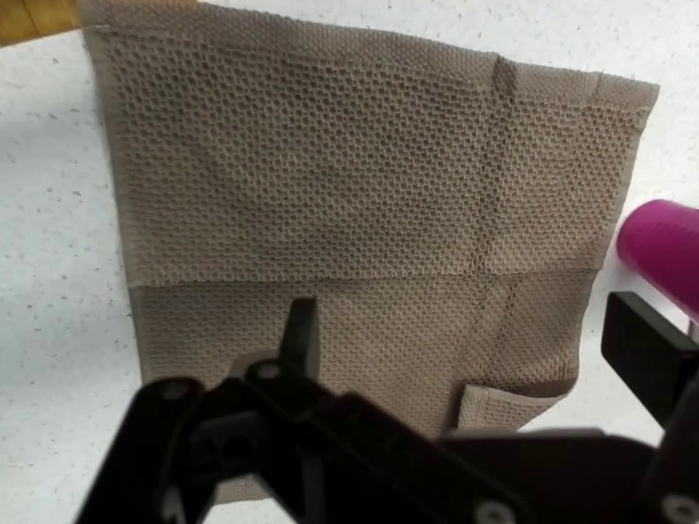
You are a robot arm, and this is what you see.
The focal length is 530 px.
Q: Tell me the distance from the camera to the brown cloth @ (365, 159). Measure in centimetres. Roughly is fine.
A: 32
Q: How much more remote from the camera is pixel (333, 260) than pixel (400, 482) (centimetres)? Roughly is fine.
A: 27
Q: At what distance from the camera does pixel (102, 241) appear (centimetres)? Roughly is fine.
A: 30
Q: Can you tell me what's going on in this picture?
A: A brown textured cloth lies on a speckled white surface beneath a black gripper, with a bright pink object at the right edge.
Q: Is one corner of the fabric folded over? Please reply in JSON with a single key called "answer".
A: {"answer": "yes"}
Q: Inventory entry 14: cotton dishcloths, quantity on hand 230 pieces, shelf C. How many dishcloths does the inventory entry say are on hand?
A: 230 pieces
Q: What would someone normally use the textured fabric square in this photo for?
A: It would normally be used for wiping or drying things.
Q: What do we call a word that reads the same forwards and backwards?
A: It is called a palindrome.
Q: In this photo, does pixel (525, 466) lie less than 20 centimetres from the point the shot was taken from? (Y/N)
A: Y
